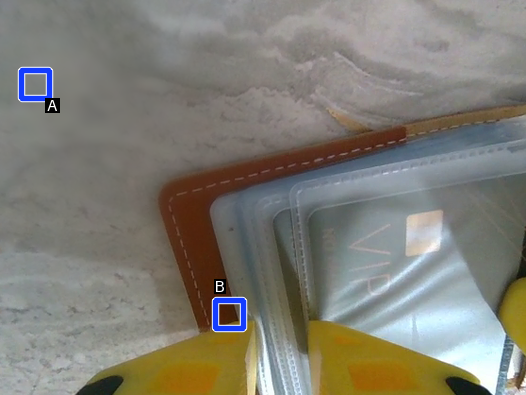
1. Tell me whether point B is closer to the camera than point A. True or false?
false
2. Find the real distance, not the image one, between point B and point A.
6.3 centimeters
